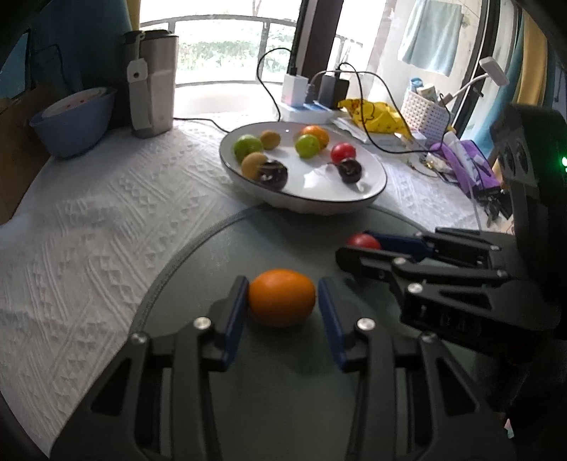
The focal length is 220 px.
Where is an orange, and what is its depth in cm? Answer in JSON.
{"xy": [281, 297], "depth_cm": 10.3}
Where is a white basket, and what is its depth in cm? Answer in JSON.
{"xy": [424, 114], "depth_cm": 34.1}
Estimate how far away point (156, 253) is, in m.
0.140
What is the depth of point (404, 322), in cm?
8.1
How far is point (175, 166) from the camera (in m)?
0.214
